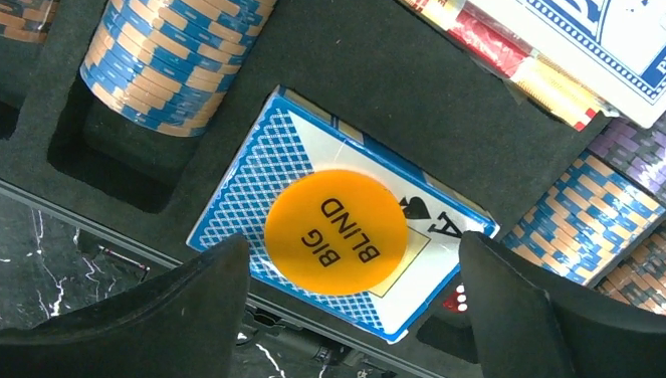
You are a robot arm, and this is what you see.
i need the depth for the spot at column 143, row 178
roughly 0.17 metres
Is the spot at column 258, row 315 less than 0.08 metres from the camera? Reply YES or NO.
NO
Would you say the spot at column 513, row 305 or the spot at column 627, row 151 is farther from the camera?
the spot at column 627, row 151
